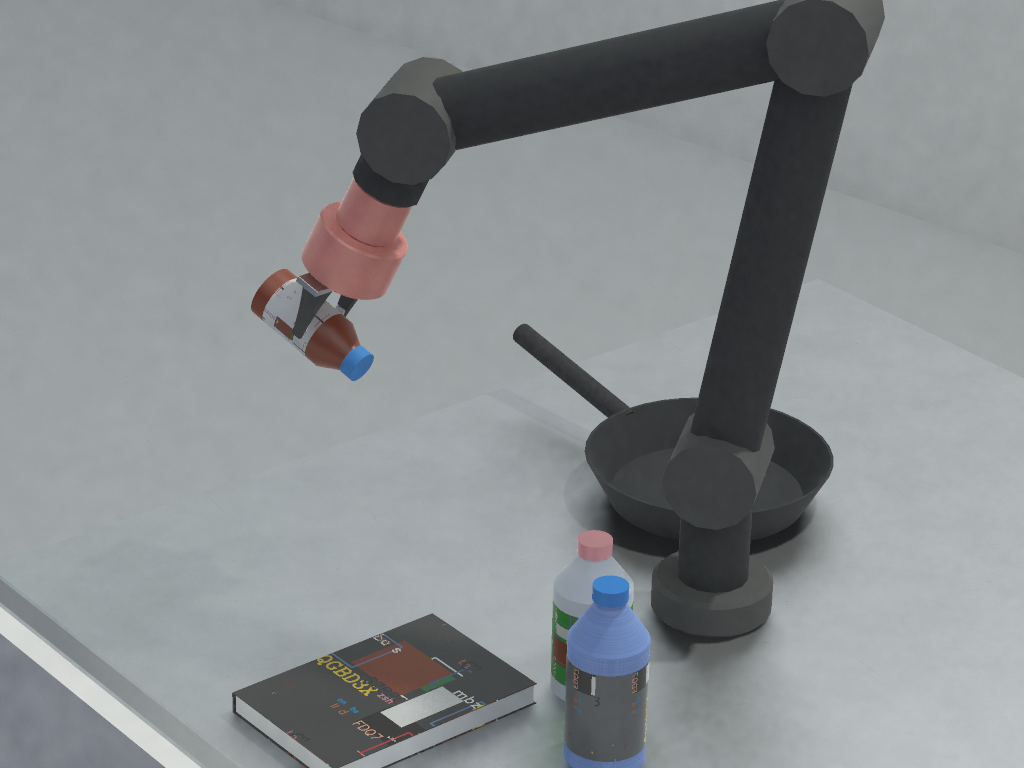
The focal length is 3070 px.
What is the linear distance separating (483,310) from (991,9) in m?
1.048

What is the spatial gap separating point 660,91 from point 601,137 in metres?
3.452

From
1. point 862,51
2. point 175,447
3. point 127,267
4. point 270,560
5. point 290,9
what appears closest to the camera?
point 862,51

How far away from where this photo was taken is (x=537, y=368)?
5.077 metres

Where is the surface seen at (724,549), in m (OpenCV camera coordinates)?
(0.189, 0.147, 2.721)

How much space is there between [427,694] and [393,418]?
91.02 inches

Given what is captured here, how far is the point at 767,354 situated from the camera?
263.1 cm

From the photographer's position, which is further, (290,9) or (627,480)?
(290,9)

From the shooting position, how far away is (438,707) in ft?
8.495

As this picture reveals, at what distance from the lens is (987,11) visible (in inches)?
212.87

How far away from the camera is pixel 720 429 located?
8.748 feet

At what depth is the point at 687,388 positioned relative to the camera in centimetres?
317.9

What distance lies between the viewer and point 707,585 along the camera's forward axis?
8.983ft

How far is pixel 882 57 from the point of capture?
5.594 m

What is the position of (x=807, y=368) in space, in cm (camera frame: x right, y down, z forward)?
(31.1, -1.6, 322.7)

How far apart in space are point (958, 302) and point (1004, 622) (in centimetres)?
261.5

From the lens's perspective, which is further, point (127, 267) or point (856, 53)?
point (127, 267)
